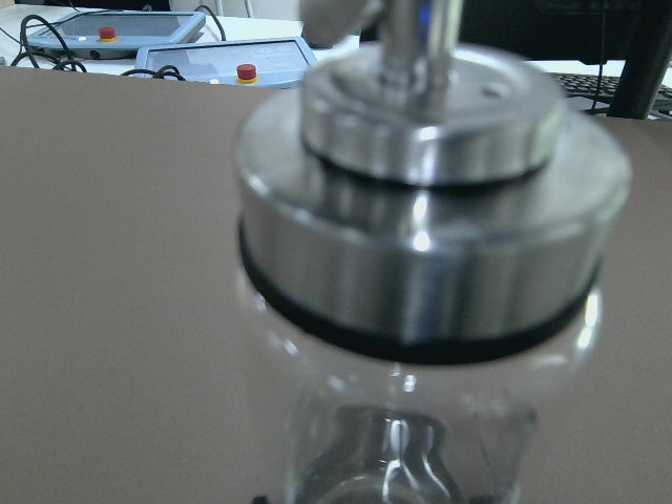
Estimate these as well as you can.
Is the surface at [57, 193] less than 31 inches away from where the picture was taken? Reply YES or NO.

YES

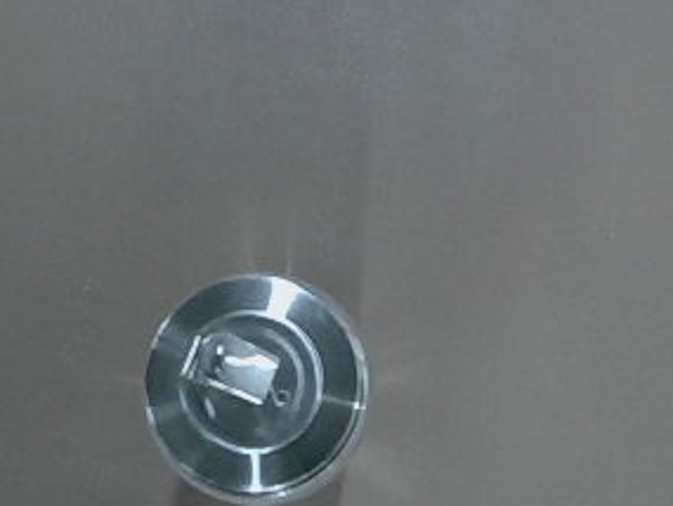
Is the surface at [48, 306] less than 9.1 inches away from where the picture was taken? Reply YES or NO.

NO

